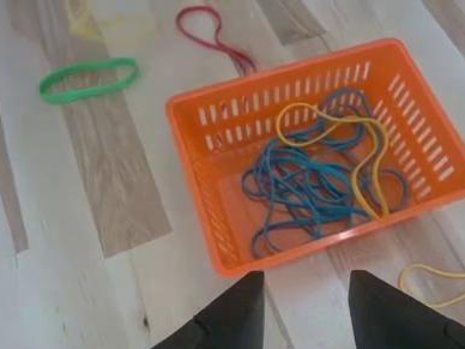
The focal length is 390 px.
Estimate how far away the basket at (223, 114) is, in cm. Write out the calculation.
Physical size ≈ 15.1 cm
Edge pixels: (191, 191), (443, 113)
Size in the image = √((443 - 191)² + (191 - 113)²) = 264 px
Depth = focal length · physical size / size in the image = 390 · 15.1 / 264 = 22.3 cm
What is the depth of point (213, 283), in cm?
24.7
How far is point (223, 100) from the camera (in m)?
0.238
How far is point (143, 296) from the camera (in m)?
0.243
